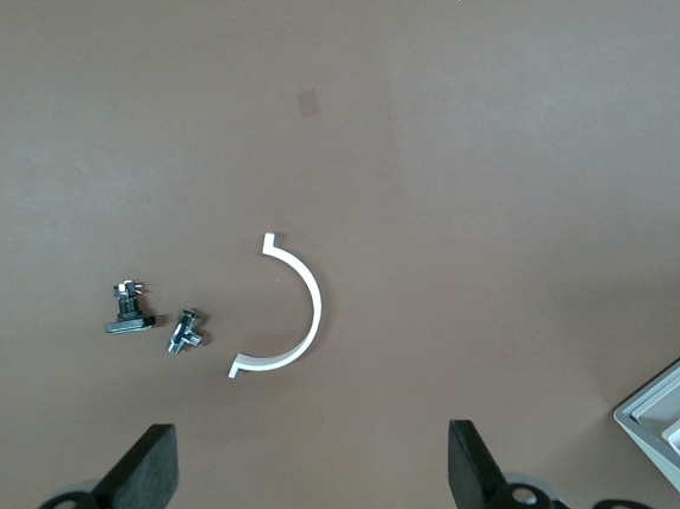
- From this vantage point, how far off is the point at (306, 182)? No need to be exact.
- 57 centimetres
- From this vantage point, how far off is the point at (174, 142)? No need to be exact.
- 57 centimetres
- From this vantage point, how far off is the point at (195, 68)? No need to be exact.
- 56 centimetres
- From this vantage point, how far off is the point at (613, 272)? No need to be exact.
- 58 centimetres
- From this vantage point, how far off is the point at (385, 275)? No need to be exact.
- 59 centimetres
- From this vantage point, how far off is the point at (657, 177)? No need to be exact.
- 56 centimetres
